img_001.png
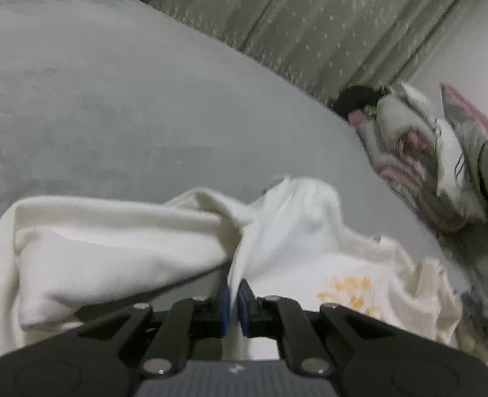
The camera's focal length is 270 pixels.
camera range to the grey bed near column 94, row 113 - 25.5 centimeters
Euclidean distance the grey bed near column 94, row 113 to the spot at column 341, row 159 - 59.8 centimeters
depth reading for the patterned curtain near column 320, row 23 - 180.0 centimeters
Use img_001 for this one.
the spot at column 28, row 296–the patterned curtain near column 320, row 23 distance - 239.5 centimeters
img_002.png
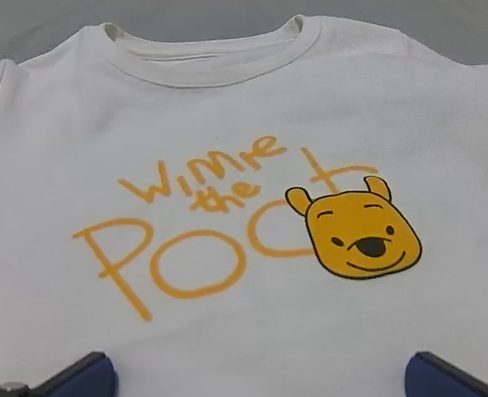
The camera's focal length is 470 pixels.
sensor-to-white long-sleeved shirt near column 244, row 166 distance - 21.2 centimeters
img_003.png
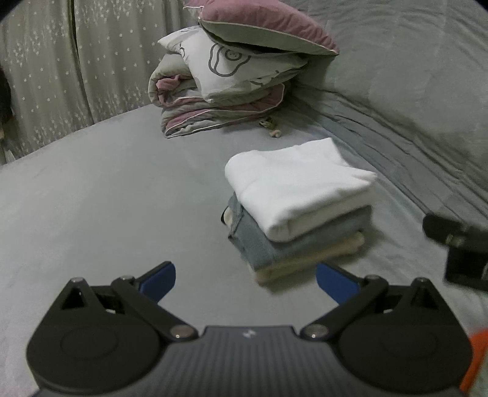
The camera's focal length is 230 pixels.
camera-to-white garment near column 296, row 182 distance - 30.8 centimeters
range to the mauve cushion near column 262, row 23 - 43.0 centimeters
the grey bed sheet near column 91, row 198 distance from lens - 49.9 centimeters
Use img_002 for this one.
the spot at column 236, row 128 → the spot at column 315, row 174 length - 5.0 centimeters
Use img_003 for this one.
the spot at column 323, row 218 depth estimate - 29.4 centimeters
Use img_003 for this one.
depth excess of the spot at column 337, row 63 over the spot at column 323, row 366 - 49.1 centimeters
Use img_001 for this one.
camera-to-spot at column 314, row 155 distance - 55.5 centimeters
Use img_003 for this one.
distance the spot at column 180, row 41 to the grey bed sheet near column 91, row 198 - 66.7 centimeters
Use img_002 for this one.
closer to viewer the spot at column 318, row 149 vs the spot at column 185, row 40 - the spot at column 318, row 149
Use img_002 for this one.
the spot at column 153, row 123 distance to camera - 23.8 centimeters
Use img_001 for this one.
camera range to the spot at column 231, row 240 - 19.3 centimeters
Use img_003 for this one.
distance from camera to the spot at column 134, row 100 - 181.6 centimeters
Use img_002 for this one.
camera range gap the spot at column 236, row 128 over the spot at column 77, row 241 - 5.5 centimeters
